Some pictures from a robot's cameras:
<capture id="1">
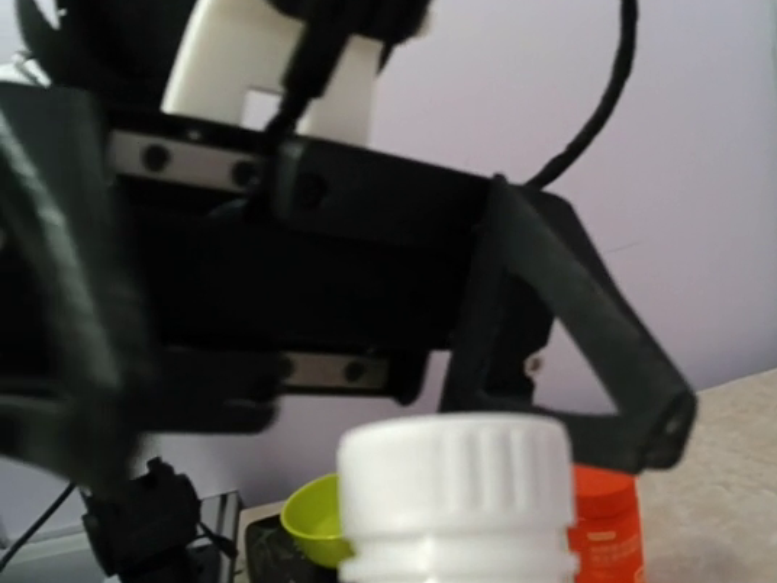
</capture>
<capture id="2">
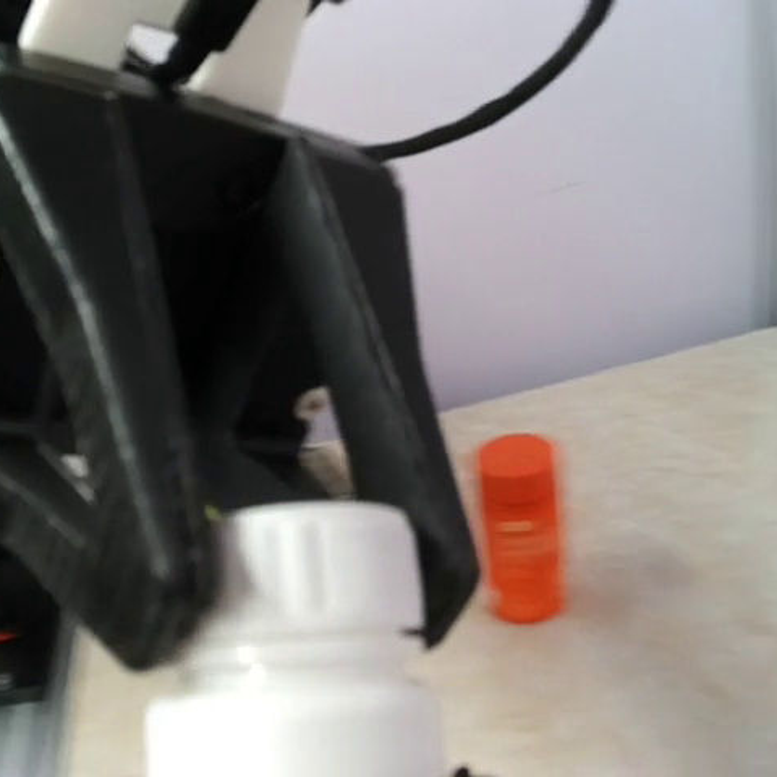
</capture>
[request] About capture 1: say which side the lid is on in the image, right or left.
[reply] right
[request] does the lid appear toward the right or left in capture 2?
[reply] right
